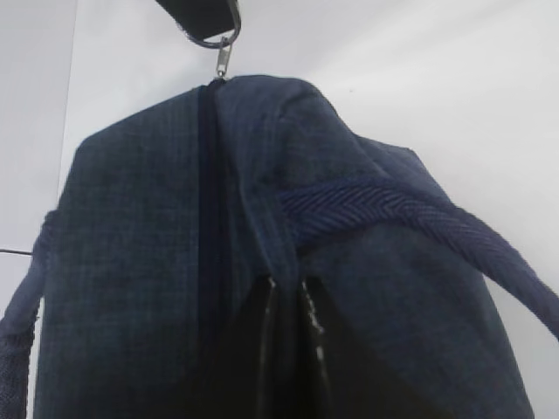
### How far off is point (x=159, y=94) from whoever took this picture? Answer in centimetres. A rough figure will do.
41 cm, roughly.

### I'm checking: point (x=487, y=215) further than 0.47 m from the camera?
Nope.

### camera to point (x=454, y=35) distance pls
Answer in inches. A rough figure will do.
It's about 11 in away.

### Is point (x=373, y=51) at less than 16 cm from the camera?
Nope.

